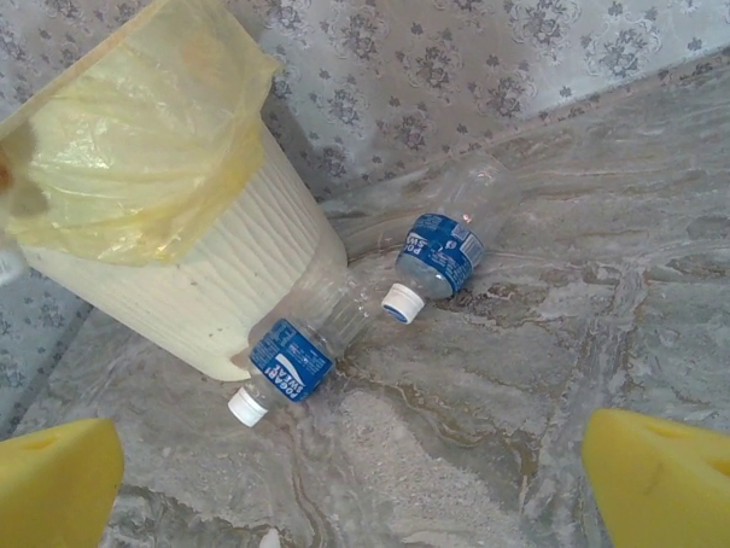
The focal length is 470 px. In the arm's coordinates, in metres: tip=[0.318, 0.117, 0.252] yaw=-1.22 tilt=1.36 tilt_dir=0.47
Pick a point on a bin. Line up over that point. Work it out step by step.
Bin: at (200, 270)
Where the gripper would land: below the image
Error right in the image ≈ -0.183 m
Error up in the image ≈ 0.238 m
Image right, in the arm's axes = (cos(yaw), sin(yaw)) = (cos(-1.22), sin(-1.22)) = (0.344, -0.939)
Image up, in the arm's axes = (-sin(yaw), cos(yaw)) = (0.939, 0.344)
Move = error right * image right + error up * image up = -0.183 * (0.344, -0.939) + 0.238 * (0.939, 0.344) = (0.161, 0.254) m
New position = tip + move = (0.318, 0.117) + (0.161, 0.254) = (0.479, 0.371) m
Distance to move = sqrt(0.161^2 + 0.254^2) = 0.301 m
Lined up before moving (within 0.02 m)? 0.301 >= 0.02, so no
